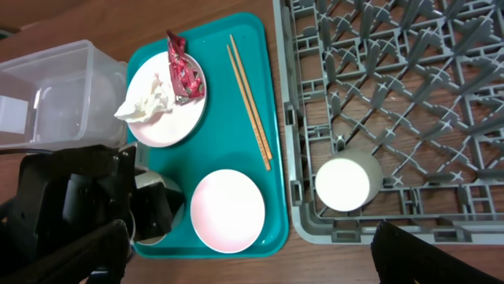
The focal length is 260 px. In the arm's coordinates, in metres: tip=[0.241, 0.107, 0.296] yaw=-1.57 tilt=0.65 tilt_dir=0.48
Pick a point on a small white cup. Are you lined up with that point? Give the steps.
Small white cup: at (349, 178)
Where the gripper would land if lowered straight down: (317, 192)
Offset right in the picture ≈ 0.041 m
Offset up in the picture ≈ 0.021 m
Picture right, in the arm's axes = (cos(yaw), sin(yaw)) = (cos(-1.57), sin(-1.57)) = (0.001, -1.000)
Picture up, in the arm's axes = (-sin(yaw), cos(yaw)) = (1.000, 0.001)
Move = offset right · picture right + offset up · picture up = 0.041 · (0.001, -1.000) + 0.021 · (1.000, 0.001) = (0.021, -0.041) m
Target = tip + move = (0.241, 0.107) + (0.021, -0.041) = (0.262, 0.066) m
Length of the move = √(0.021² + (-0.041)²) = 0.046 m
Lined up (within 0.02 m)? 0.046 ≥ 0.02, so no
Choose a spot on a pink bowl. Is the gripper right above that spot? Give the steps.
Pink bowl: at (228, 202)
Where the gripper would land if lowered straight down: (317, 192)
Offset right in the picture ≈ -0.139 m
Offset up in the picture ≈ -0.019 m
Picture right, in the arm's axes = (cos(yaw), sin(yaw)) = (cos(-1.57), sin(-1.57)) = (0.001, -1.000)
Picture up, in the arm's axes = (-sin(yaw), cos(yaw)) = (1.000, 0.001)
Move = offset right · picture right + offset up · picture up = -0.139 · (0.001, -1.000) + (-0.019) · (1.000, 0.001) = (-0.019, 0.139) m
Target = tip + move = (0.241, 0.107) + (-0.019, 0.139) = (0.222, 0.246) m
Length of the move = √((-0.019)² + 0.139²) = 0.140 m
Lined up (within 0.02 m)? 0.140 ≥ 0.02, so no
